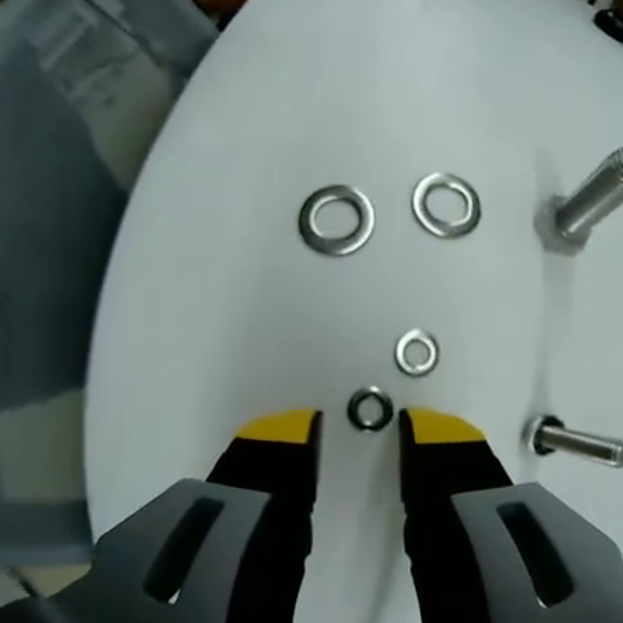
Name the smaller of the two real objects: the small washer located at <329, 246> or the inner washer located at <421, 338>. the inner washer
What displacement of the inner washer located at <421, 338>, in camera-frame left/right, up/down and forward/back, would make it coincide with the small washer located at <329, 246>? 4.0 centimetres left, 4.0 centimetres up, 1.4 centimetres forward
